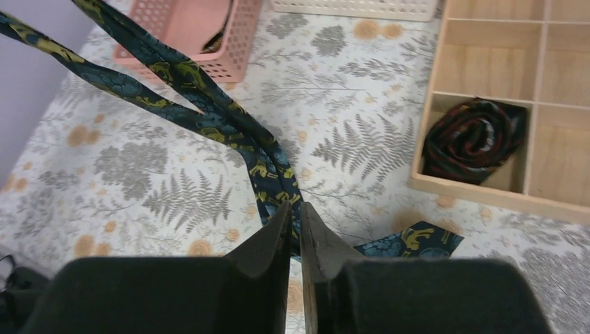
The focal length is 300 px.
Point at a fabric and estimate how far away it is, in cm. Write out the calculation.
Location: (476, 136)
Opposite edges: (429, 131), (516, 149)
Span in pixels = √((516 − 429)² + (149 − 131)²) = 89 px
Real span ≈ 9.3 cm
Distance = focal length × real span / span in pixels = 300 × 9.3 / 89 = 31.3 cm
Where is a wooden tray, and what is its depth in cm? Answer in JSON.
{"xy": [513, 57], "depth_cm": 39.8}
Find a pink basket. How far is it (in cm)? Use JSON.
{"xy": [163, 15], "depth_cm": 57.8}
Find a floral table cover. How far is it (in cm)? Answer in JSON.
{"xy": [124, 187], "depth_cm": 50.4}
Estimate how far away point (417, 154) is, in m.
0.35
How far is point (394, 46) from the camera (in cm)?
45.4
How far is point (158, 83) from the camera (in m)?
0.55
